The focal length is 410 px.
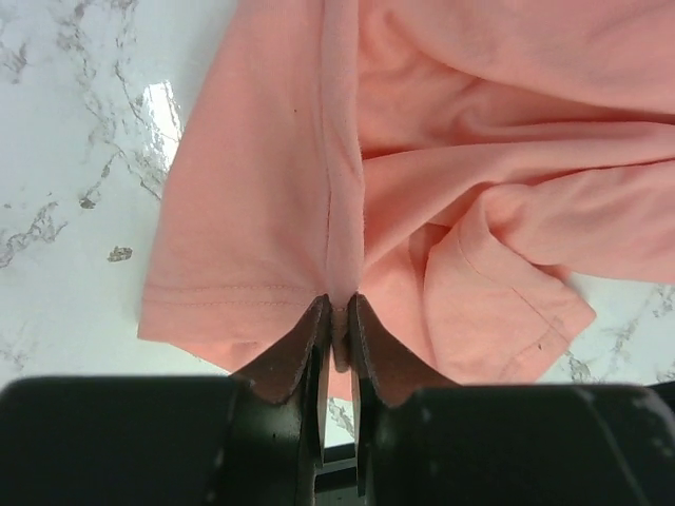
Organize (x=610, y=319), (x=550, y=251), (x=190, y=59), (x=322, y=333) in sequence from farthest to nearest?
(x=610, y=319), (x=550, y=251), (x=190, y=59), (x=322, y=333)

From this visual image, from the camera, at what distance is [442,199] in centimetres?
16.0

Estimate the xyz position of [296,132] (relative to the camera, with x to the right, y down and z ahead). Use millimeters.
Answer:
(-18, -49, 164)

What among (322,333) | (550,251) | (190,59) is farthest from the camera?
(550,251)

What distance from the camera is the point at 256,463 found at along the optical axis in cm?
5.0

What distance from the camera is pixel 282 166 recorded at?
6.65 inches

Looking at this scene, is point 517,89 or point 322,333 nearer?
point 322,333

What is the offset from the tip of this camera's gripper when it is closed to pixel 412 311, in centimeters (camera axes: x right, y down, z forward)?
(3.6, 0.9, 5.5)

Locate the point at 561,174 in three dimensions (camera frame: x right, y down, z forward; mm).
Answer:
(89, -33, 166)

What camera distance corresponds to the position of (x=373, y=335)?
103 mm

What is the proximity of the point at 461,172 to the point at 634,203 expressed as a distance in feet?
0.266

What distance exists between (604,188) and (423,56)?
92 mm

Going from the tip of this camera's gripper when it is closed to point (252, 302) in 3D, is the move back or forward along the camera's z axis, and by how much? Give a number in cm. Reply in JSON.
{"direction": "forward", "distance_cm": 3.7}

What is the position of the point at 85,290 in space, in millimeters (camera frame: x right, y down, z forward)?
(-115, 16, 184)

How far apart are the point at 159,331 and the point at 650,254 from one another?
9.12 inches

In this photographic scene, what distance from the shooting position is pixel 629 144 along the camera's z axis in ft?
0.545

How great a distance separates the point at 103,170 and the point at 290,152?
7.5cm

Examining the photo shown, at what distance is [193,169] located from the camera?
165 mm

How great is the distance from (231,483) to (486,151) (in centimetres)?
15.0

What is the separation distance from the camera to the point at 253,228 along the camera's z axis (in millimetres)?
177

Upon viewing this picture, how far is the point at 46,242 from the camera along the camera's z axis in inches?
6.79

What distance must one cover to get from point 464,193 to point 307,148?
2.54 inches

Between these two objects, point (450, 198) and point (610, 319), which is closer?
point (450, 198)

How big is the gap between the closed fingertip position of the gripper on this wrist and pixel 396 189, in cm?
5.5

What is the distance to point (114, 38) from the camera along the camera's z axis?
148 mm

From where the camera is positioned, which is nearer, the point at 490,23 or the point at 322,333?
the point at 322,333

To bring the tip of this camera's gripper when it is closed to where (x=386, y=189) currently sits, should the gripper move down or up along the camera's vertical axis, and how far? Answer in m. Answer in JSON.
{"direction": "up", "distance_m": 0.046}
